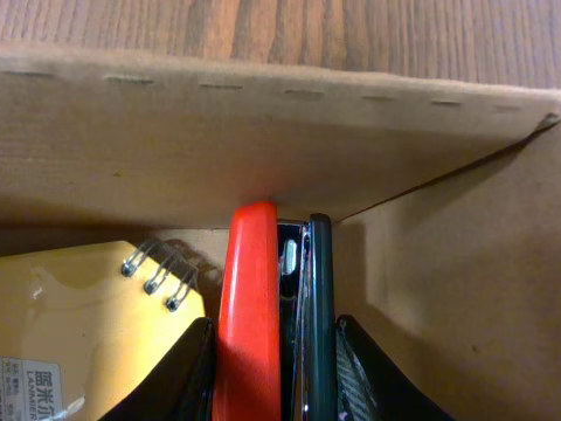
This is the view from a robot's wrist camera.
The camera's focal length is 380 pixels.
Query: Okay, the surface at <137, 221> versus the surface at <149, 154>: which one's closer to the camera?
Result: The surface at <149, 154> is in front.
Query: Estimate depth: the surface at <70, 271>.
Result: It's about 0.117 meters away.
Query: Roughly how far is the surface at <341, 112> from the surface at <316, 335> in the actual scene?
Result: They're about 0.048 meters apart.
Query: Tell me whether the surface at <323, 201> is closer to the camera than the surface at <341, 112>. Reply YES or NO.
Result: NO
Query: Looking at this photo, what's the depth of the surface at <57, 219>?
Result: 0.113 meters or so.
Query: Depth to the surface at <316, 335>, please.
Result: 0.083 meters.
